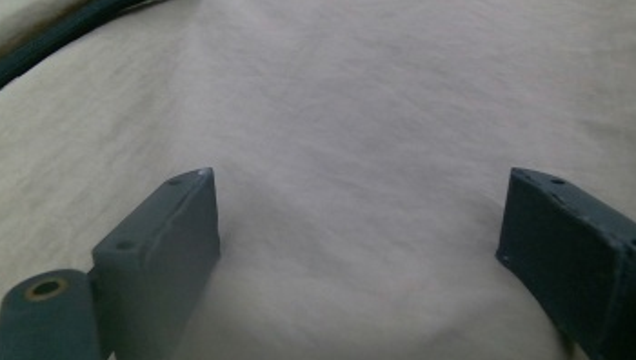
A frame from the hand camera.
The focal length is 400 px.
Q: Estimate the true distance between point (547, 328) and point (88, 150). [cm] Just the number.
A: 15.9
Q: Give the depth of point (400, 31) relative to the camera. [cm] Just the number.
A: 15.4
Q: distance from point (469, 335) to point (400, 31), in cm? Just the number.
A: 11.1
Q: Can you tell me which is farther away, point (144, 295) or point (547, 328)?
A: point (547, 328)
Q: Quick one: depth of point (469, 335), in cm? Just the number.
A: 11.0
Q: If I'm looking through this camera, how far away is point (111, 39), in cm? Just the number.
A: 16.8
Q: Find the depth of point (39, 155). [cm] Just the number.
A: 14.6
